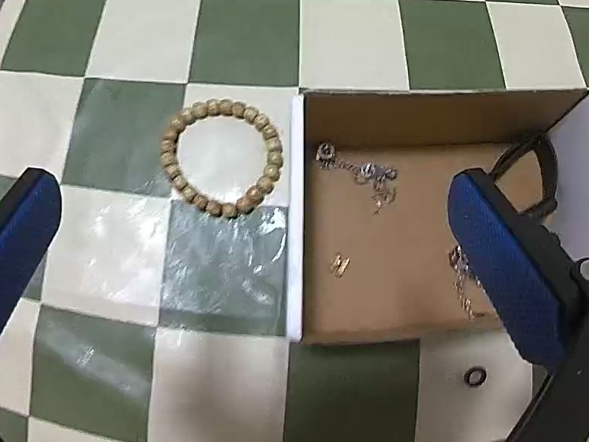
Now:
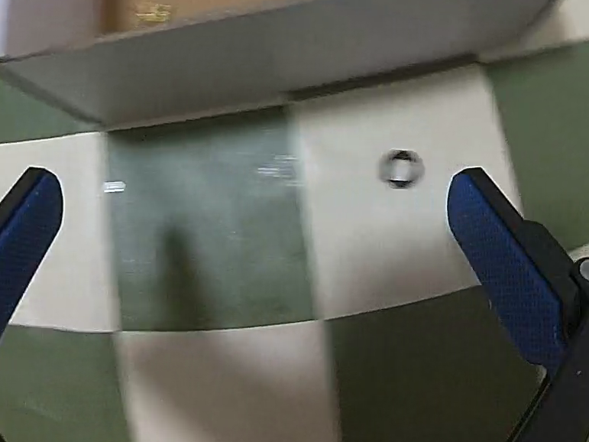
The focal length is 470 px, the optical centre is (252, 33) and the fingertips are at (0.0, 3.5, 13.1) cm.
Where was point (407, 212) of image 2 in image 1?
[473, 400]
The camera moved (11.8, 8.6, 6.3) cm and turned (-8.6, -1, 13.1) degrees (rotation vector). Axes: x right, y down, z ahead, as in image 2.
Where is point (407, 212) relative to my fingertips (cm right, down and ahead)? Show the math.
Same point in image 1: (473, 400)
Lens distortion: too large to triangulate
Depth by eye: about 14.7 cm
Right of the camera: about 5.3 cm
Down from the camera: about 6.2 cm
Offset = (right, down, depth) - fingertips = (5.3, 6.2, 14.7) - (0.0, 3.5, 13.1) = (5.3, 2.7, 1.6) cm
Would the fingertips close on that exact spot? no
